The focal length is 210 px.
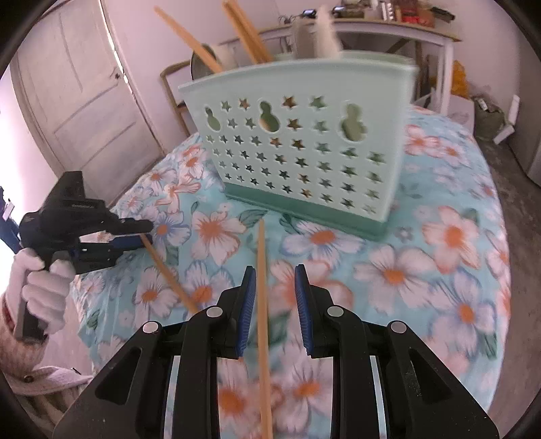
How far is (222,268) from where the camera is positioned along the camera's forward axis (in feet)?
0.56

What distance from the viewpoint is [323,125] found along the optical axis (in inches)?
4.37

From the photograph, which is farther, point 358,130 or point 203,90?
point 203,90

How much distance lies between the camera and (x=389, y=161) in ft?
0.34

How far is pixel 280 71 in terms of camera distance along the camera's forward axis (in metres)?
0.09

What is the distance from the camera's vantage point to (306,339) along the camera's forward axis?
0.07 m

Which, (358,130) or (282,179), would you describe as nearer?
(358,130)

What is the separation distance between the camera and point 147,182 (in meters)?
0.28

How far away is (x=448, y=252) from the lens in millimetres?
129

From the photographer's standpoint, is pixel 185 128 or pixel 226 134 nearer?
pixel 226 134

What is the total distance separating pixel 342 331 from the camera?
6.5cm

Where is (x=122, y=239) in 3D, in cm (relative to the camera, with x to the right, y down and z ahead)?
(-18.7, 2.1, 20.2)

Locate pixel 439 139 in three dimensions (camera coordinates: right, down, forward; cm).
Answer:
(22.9, -11.6, 20.7)

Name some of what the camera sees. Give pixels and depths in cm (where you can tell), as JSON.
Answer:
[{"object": "wooden chair", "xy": [169, 94], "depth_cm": 107.6}, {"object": "long shelf table", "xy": [388, 30]}, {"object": "turquoise cloth", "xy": [422, 276], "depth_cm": 12.7}, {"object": "pale panelled door", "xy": [78, 101]}]

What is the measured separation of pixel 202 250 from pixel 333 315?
0.15 meters

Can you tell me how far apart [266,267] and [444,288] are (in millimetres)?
146

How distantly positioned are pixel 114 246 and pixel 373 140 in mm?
279

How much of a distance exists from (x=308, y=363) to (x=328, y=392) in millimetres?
26
